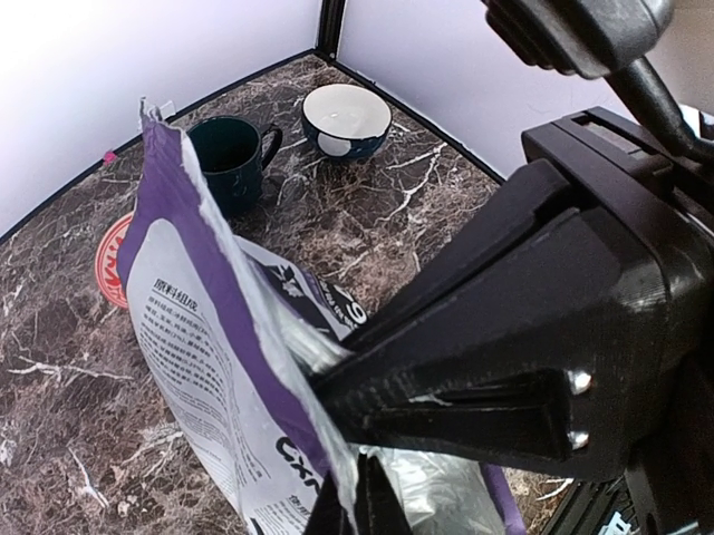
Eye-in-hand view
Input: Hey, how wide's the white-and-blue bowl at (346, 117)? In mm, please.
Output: 108 mm
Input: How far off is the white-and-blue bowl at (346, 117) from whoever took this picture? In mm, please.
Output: 450 mm
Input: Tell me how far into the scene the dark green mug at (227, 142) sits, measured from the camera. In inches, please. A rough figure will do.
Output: 16 in
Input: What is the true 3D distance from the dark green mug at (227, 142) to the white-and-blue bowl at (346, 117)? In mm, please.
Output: 148 mm
